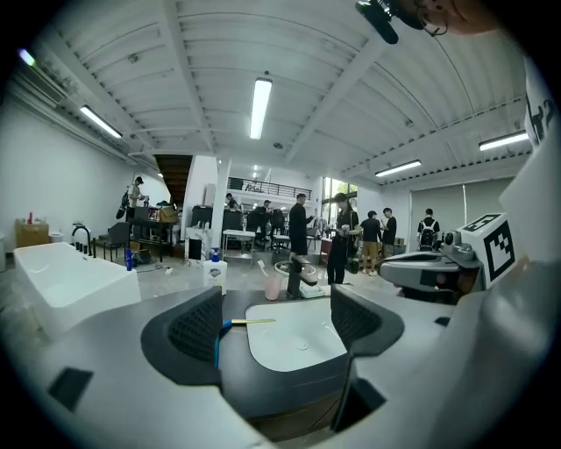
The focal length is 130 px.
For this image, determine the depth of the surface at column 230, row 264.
about 3.18 meters

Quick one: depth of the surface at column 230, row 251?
about 3.41 meters

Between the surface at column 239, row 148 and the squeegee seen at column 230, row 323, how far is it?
about 3.90 meters

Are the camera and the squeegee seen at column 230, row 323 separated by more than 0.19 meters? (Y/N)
Y

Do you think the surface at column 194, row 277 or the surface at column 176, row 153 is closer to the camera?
the surface at column 194, row 277

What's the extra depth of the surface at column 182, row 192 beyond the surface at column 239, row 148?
about 1.12 meters

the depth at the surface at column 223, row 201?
about 3.23 meters

